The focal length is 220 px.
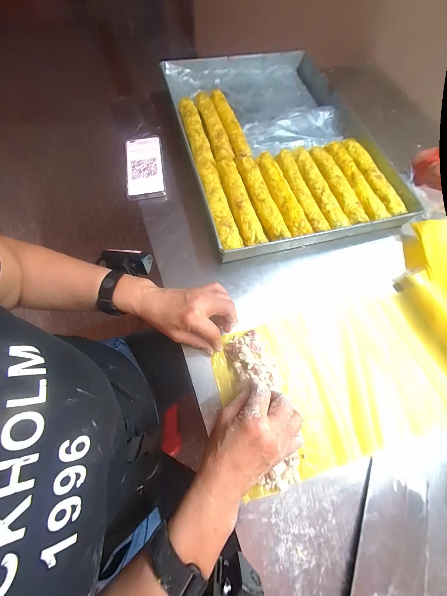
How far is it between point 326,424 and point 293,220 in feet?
1.101

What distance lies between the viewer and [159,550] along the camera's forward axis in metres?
0.200

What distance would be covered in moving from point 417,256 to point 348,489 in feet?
1.458

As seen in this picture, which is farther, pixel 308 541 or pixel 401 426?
pixel 401 426

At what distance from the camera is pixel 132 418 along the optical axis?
1.016ft

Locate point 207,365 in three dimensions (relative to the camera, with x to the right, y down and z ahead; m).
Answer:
(-0.024, 0.105, 0.343)

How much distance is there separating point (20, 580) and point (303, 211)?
512 mm

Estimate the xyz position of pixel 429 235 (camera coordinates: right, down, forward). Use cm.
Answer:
(37.5, -11.4, 40.3)

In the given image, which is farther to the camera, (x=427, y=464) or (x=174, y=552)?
(x=427, y=464)

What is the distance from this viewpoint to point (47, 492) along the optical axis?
15.1cm

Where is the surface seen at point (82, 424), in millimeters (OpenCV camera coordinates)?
(-113, 101, 177)

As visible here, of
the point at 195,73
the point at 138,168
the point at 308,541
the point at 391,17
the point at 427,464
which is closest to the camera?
the point at 308,541

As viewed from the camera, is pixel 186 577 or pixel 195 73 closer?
pixel 186 577

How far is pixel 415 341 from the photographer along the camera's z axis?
0.347 metres

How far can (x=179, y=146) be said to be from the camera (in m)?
0.536

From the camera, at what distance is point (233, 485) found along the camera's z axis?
0.722 feet

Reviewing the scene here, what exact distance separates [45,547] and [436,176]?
0.756m

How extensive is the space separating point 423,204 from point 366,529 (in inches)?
20.10

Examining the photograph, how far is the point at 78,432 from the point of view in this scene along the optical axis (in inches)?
6.83

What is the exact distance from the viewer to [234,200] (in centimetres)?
41.7

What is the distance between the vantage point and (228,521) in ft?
0.708

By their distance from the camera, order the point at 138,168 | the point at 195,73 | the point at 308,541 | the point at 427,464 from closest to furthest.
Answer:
the point at 308,541, the point at 427,464, the point at 138,168, the point at 195,73

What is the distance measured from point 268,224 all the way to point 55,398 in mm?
379
